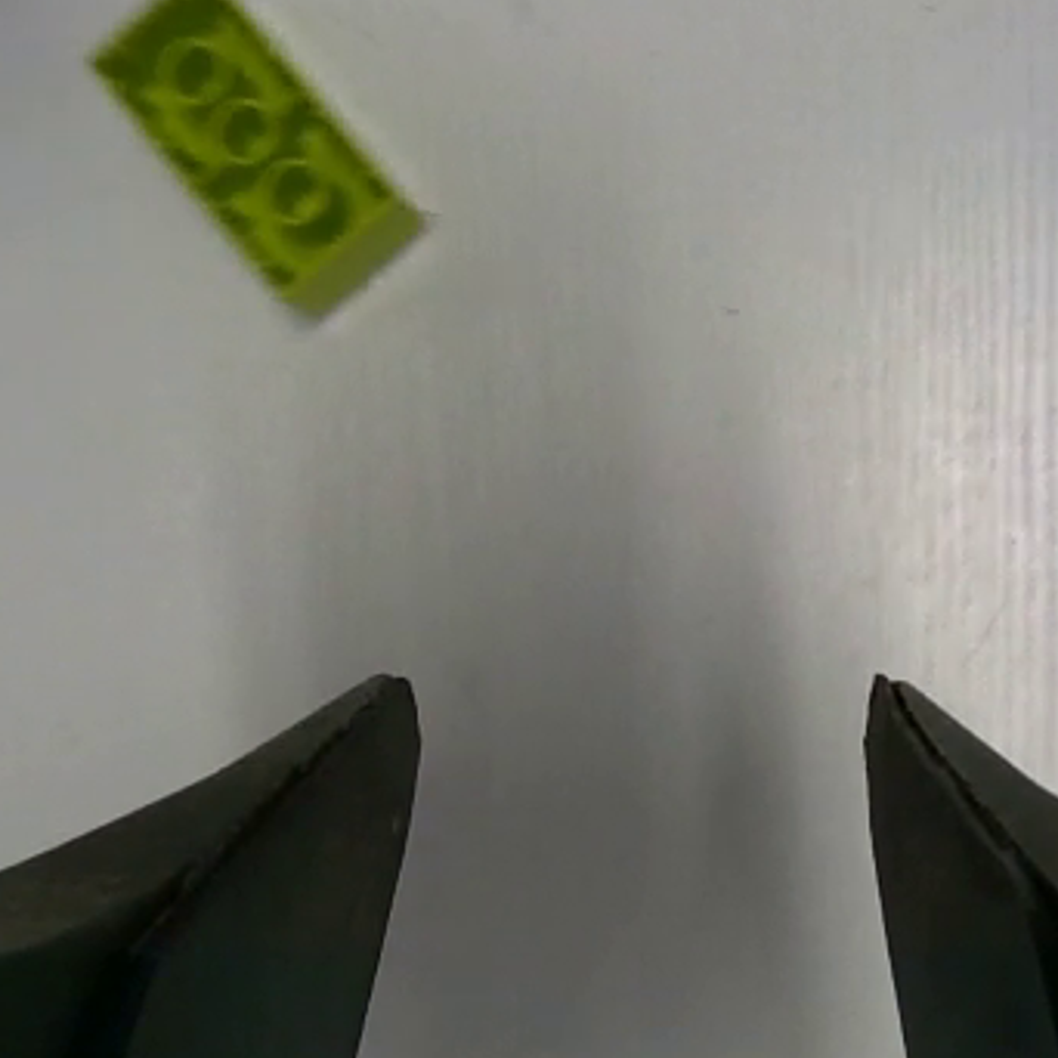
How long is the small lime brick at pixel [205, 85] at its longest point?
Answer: Somewhere around 6.7 cm.
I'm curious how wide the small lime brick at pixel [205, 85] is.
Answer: I'd say 3.1 cm.
